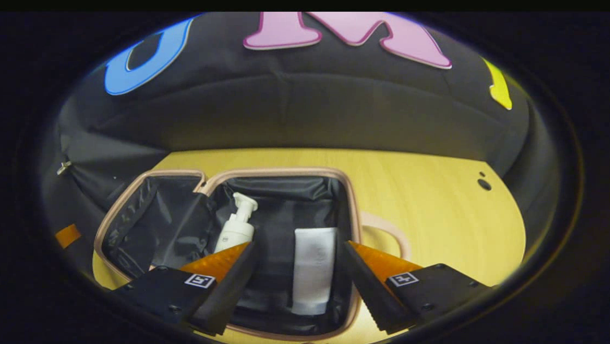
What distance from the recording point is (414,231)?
0.701 feet

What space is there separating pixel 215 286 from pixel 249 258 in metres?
0.059

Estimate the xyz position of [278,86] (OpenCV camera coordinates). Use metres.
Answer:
(-0.044, -0.180, 0.255)

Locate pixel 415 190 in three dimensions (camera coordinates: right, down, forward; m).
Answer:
(0.236, 0.035, 0.288)

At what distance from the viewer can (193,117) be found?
11.77 inches

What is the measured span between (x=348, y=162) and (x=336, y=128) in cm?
9.0

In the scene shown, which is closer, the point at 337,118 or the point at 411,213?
the point at 411,213

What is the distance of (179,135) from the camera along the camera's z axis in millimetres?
344

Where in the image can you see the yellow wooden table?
(436, 201)

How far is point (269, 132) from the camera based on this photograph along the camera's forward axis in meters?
0.359

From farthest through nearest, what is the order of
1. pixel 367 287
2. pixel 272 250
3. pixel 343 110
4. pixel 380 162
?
pixel 380 162 > pixel 343 110 > pixel 272 250 > pixel 367 287

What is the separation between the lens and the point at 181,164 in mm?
378

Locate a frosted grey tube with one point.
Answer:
[314, 268]

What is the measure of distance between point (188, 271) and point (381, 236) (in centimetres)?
25.1

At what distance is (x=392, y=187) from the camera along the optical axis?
0.976ft

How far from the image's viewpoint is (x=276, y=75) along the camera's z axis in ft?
0.772

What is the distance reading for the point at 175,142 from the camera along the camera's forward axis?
369 mm

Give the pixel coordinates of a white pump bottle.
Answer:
(237, 231)

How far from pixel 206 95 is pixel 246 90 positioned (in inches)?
3.56

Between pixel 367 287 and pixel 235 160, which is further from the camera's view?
pixel 235 160

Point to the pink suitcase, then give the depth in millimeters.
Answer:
(352, 212), 184 millimeters
